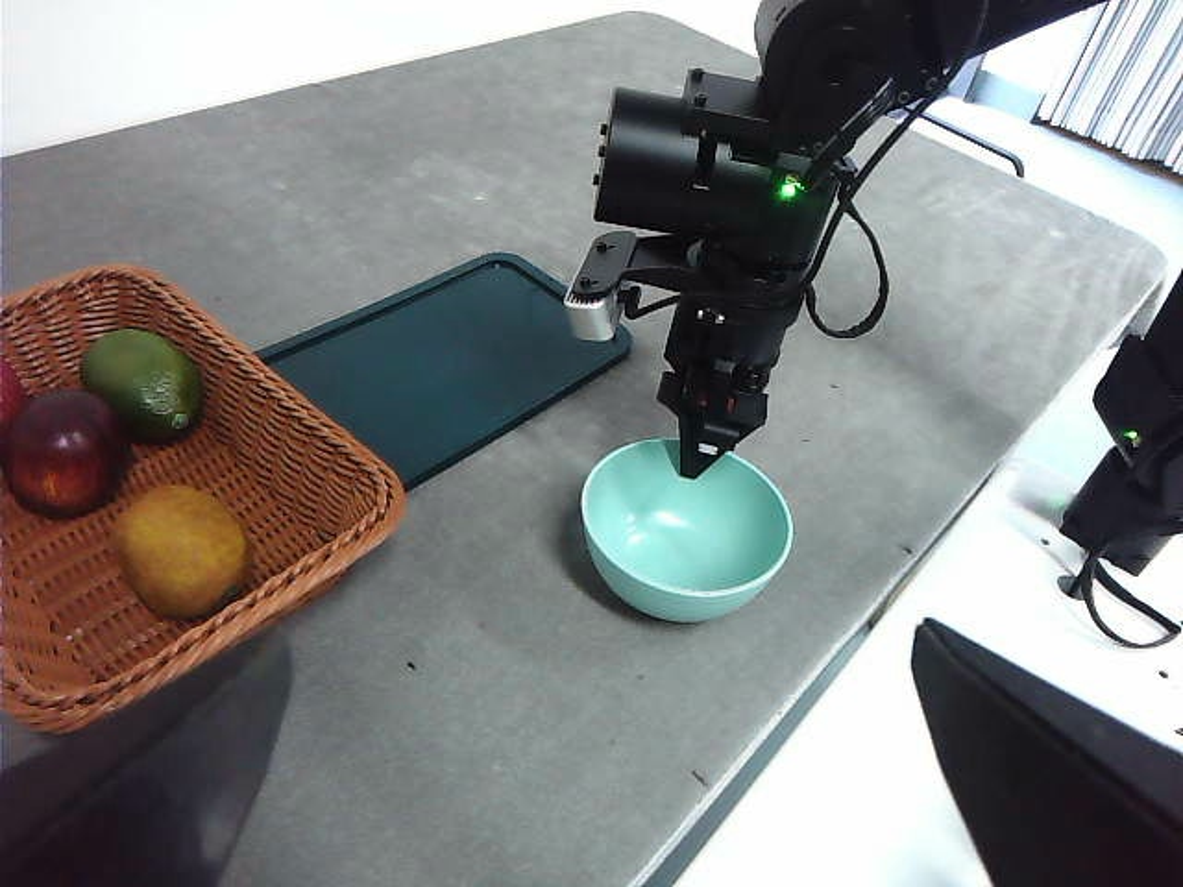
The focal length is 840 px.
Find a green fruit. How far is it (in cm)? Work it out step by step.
Pixel: (141, 383)
Endpoints: (104, 335), (189, 427)
Span in pixels = √((189 - 104)² + (427 - 335)²) = 125 px
Real span ≈ 7.4 cm
Depth = focal length · real span / span in pixels = 840 · 7.4 / 125 = 49.7 cm
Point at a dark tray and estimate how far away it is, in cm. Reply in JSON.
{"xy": [446, 361], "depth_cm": 61.2}
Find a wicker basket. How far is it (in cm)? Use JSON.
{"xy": [280, 464], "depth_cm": 48.7}
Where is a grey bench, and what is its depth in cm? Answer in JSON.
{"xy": [464, 167], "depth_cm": 82.4}
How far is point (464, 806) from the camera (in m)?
0.394
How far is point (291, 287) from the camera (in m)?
0.654
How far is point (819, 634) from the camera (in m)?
0.490
